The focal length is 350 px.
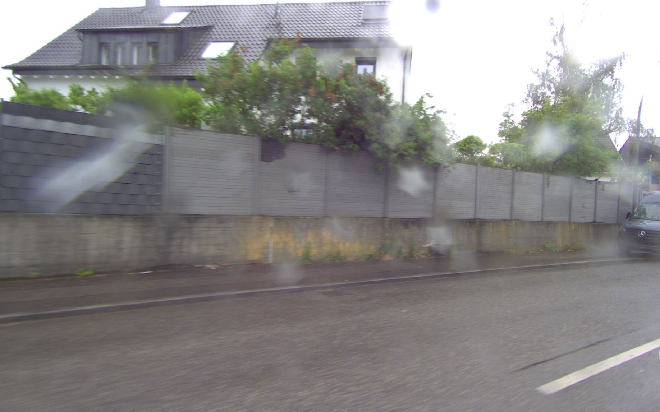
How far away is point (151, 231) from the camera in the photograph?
7.08 m

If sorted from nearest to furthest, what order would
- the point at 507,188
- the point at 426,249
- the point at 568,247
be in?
the point at 426,249, the point at 507,188, the point at 568,247

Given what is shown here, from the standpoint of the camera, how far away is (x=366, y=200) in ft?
32.3

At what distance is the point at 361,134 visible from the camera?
9.84 m

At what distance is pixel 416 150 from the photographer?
407 inches

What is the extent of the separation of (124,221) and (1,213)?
183 cm

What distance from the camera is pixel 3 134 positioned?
610 centimetres

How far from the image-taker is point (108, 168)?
6.83m

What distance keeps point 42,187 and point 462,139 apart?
11.2m

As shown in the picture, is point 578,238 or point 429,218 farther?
point 578,238

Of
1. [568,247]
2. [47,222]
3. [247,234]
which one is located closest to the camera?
[47,222]

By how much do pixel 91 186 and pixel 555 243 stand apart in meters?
15.5

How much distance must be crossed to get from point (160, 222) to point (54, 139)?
2.25 m

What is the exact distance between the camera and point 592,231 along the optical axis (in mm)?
15458

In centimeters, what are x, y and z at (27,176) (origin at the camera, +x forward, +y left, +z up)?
(626, 529, 50)

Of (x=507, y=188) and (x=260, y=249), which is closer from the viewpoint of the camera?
(x=260, y=249)

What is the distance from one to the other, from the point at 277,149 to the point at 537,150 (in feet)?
35.2

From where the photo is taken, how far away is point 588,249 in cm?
1427

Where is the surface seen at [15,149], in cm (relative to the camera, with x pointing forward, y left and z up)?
(619, 542, 94)

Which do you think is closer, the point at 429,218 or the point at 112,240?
the point at 112,240

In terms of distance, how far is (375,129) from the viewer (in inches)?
381

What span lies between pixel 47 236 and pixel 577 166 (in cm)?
1771

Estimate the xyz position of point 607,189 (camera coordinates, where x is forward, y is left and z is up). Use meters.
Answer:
(16.18, -12.80, 0.75)
